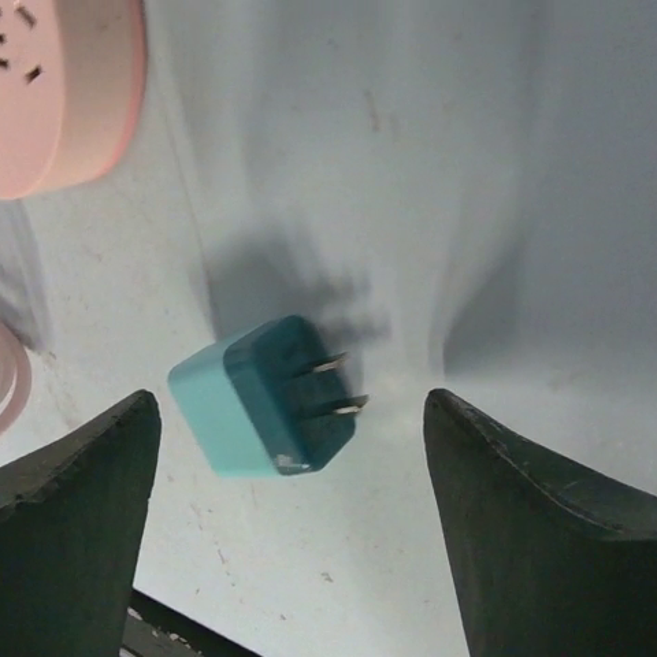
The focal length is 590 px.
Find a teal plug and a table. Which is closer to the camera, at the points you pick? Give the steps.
Teal plug: pixel (268, 397), depth ≈ 16.0 cm
Table: pixel (597, 205), depth ≈ 11.7 cm
Compare the depths: 11.7 < 16.0
Closer: table
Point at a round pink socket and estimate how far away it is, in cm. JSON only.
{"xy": [14, 82], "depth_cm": 16.0}
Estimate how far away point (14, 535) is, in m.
0.074
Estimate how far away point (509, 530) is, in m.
0.086
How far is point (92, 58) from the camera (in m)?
0.153
